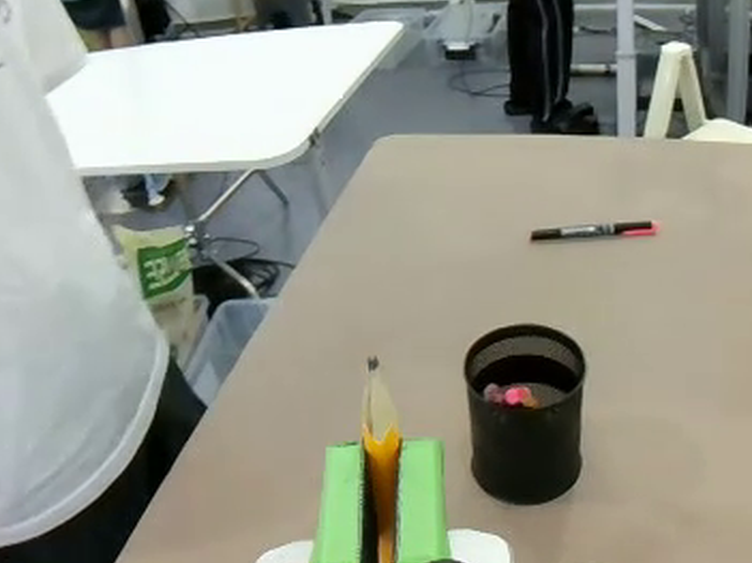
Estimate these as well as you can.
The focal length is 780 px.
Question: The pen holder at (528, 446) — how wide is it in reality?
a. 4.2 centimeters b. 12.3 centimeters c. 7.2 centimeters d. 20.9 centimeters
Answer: c

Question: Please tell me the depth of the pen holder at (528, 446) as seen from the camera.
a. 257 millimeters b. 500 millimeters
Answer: b

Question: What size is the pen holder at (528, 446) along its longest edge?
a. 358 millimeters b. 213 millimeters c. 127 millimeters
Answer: c

